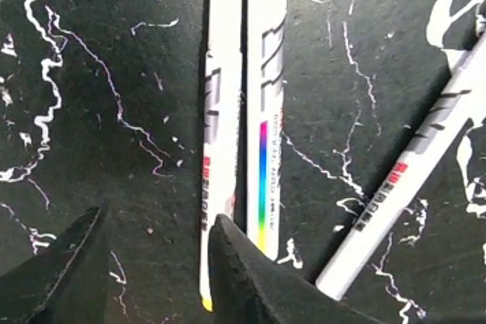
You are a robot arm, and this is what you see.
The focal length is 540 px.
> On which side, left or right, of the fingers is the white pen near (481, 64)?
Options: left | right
right
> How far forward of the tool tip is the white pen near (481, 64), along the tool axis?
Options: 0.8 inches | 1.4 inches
1.4 inches
